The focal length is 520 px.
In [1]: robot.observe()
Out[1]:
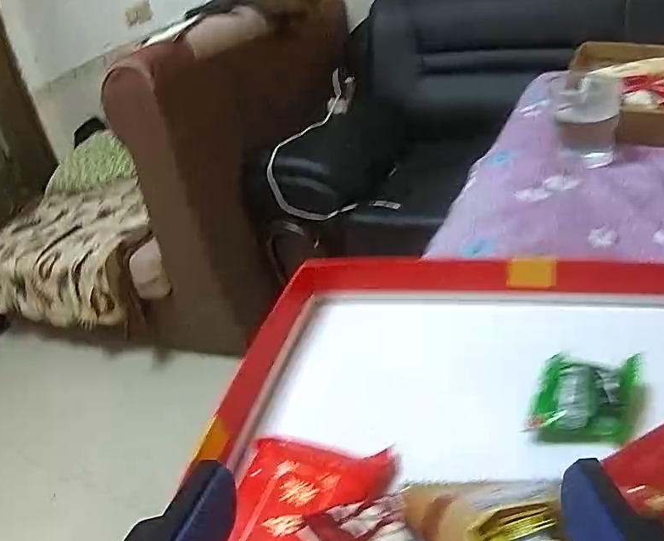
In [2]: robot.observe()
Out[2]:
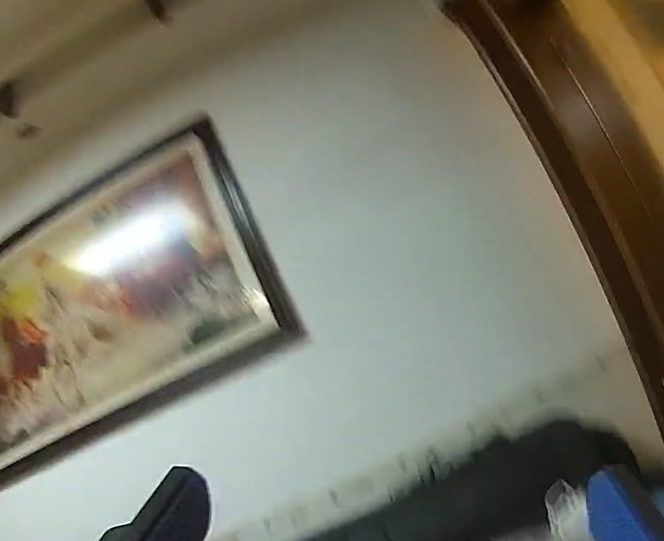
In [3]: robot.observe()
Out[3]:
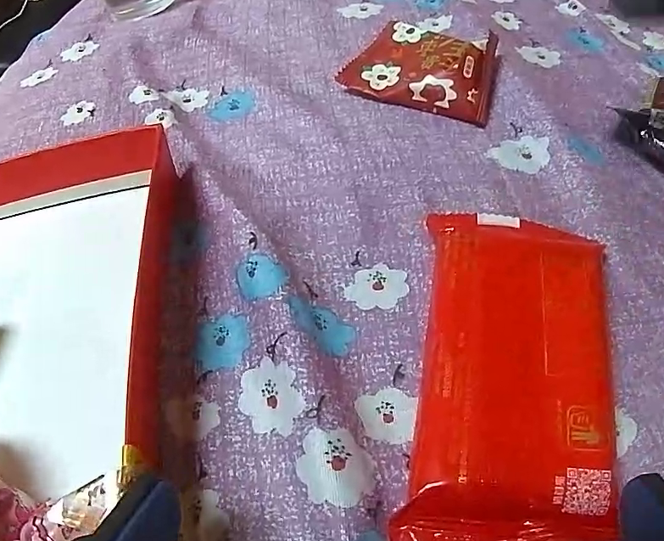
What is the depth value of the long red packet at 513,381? 0.13 m
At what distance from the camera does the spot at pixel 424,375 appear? 0.14 m
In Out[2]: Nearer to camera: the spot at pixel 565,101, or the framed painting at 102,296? The spot at pixel 565,101
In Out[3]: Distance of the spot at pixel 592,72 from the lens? 0.24 m
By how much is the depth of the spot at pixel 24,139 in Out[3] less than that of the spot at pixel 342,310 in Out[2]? 1.71 m
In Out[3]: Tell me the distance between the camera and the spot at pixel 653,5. 0.14 m
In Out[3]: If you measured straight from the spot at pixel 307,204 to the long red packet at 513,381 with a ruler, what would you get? 0.10 m
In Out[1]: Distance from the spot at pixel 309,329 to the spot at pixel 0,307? 2.27 m
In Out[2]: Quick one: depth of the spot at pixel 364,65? 2.09 m
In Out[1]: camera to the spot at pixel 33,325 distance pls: 2.19 m
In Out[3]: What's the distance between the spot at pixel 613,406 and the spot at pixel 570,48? 0.21 m
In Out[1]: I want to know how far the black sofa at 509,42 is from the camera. 1.38 m
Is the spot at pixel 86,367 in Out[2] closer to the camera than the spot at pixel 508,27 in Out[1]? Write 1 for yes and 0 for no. 0
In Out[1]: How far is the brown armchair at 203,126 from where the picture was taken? 1.22 m
